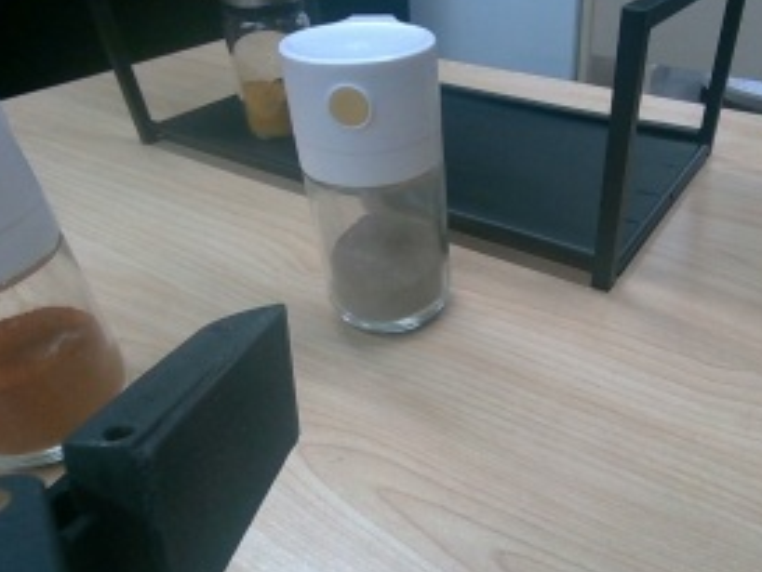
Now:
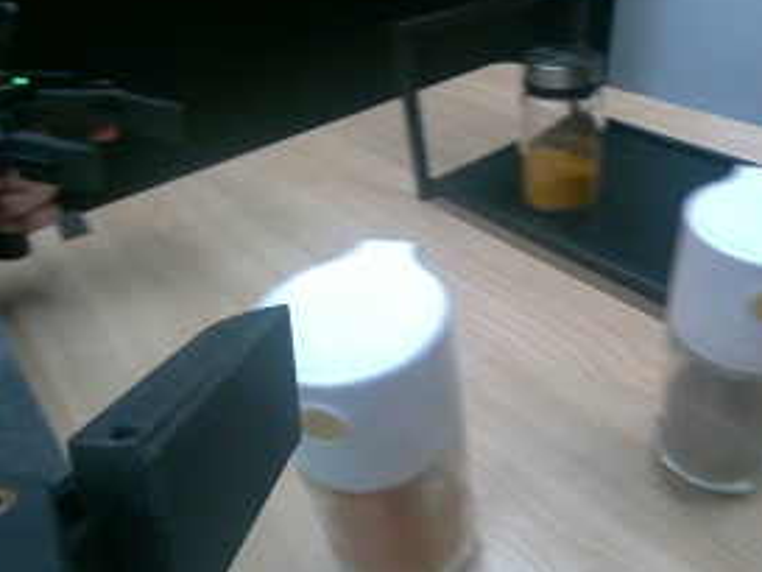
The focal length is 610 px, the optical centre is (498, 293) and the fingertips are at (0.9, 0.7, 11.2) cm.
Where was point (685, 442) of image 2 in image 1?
[347, 288]
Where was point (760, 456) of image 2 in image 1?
[413, 286]
